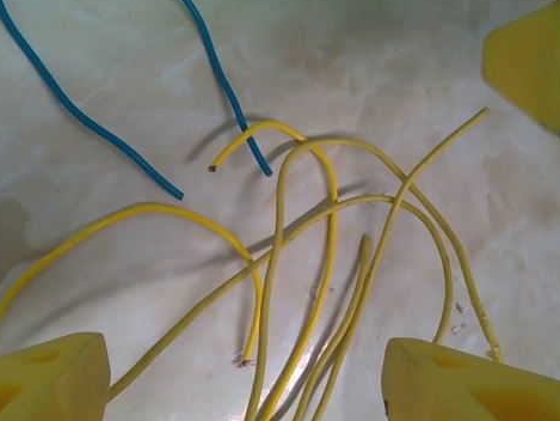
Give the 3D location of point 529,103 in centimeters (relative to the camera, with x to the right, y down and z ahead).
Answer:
(6.6, -2.8, 12.7)

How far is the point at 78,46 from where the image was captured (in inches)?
6.60

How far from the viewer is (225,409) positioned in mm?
180

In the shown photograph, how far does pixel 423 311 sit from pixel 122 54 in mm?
175

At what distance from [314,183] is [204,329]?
0.077 m

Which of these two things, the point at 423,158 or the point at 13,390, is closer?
the point at 13,390

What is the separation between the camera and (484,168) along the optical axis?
25.5 cm

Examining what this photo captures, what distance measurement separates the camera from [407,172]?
23.2cm

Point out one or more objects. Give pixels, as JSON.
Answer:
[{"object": "blue cable", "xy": [19, 41]}]

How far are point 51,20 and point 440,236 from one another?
0.638 feet

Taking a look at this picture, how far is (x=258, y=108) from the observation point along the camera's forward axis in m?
0.199

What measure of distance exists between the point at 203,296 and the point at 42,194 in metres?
0.070

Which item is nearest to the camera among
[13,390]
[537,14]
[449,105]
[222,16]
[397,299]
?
[13,390]

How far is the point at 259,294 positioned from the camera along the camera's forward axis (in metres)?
0.191

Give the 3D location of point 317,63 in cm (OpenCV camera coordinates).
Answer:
(1.7, -6.7, 21.5)

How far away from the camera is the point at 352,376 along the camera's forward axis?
0.207 metres

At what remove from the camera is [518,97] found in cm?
13.1

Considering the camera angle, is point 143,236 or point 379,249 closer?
point 143,236
